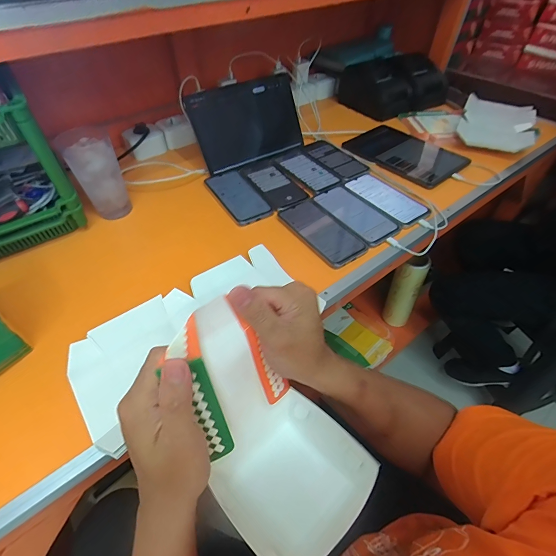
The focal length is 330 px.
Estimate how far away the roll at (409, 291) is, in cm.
113.5
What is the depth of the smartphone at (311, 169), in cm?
71.2
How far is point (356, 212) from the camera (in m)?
0.61
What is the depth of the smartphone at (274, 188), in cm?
68.2
